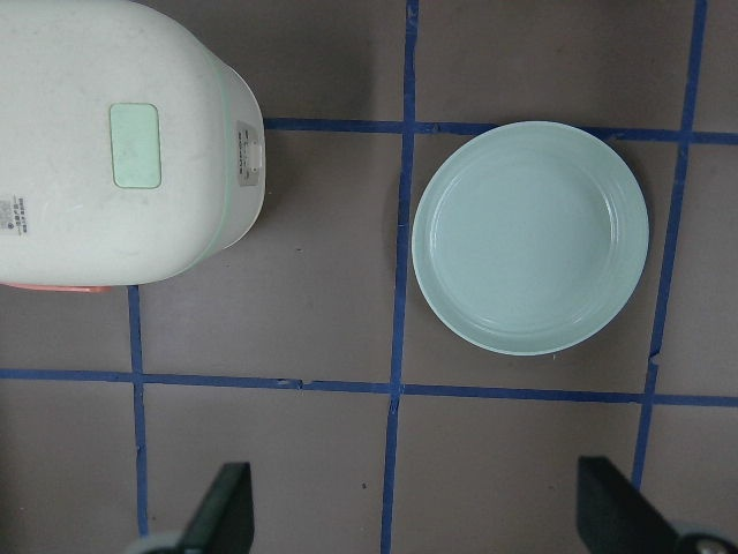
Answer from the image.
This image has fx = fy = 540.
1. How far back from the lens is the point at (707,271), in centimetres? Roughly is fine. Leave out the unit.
49
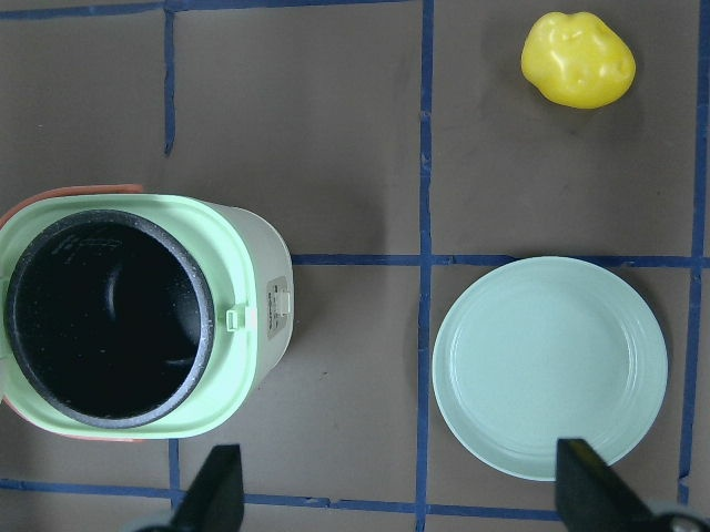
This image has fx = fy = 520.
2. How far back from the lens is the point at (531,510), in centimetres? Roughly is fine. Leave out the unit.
49
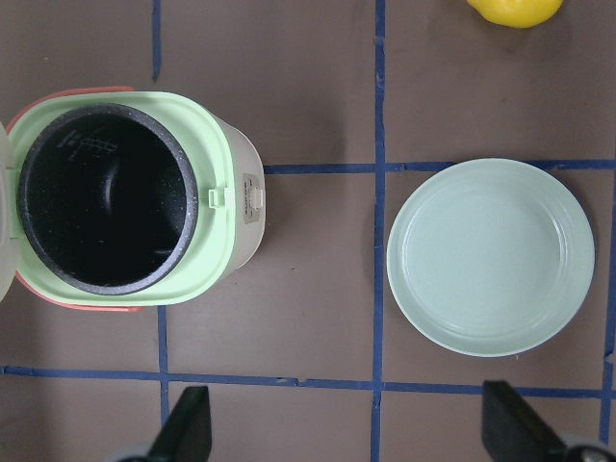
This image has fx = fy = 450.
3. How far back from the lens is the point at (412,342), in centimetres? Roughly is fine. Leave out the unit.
49
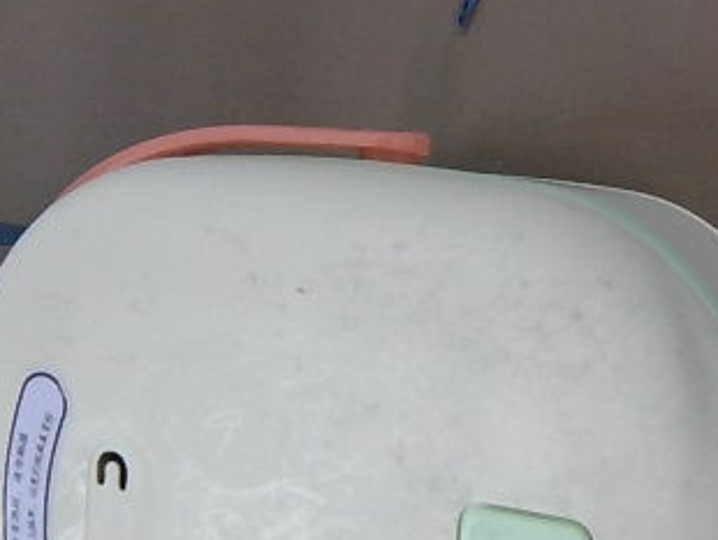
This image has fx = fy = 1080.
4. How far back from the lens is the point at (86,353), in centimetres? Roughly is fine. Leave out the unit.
24
